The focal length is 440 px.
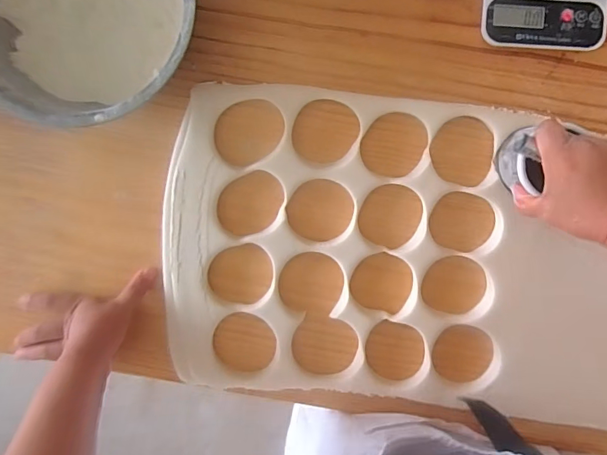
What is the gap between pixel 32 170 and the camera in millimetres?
543

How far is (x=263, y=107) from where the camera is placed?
481mm

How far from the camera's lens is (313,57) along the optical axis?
1.552 ft

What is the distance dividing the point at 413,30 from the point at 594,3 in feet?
0.64

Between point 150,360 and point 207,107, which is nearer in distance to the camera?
point 207,107

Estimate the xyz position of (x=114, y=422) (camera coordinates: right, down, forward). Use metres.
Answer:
(-0.561, 0.580, 1.502)

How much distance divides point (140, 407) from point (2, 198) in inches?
45.80

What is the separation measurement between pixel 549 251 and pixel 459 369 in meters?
0.17

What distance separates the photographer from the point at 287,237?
0.51 m

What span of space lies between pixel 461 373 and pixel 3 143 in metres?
0.60

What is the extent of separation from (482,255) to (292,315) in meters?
0.23

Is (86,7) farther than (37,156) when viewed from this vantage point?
No

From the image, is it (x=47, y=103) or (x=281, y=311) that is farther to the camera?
(x=281, y=311)

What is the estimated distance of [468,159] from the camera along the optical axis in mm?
484

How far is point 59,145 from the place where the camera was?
0.52 m

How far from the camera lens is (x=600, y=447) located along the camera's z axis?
0.55 metres

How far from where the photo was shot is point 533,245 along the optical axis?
1.564 ft

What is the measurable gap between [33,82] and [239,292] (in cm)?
31.8

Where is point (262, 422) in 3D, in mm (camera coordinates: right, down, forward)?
(-135, 691, 1737)

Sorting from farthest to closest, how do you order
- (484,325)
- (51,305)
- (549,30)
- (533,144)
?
(51,305) > (484,325) > (549,30) > (533,144)

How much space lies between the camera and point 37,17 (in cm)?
47.1

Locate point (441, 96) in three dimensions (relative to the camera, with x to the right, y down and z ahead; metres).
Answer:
(0.156, -0.148, 0.470)

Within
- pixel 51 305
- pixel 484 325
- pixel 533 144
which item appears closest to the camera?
pixel 533 144
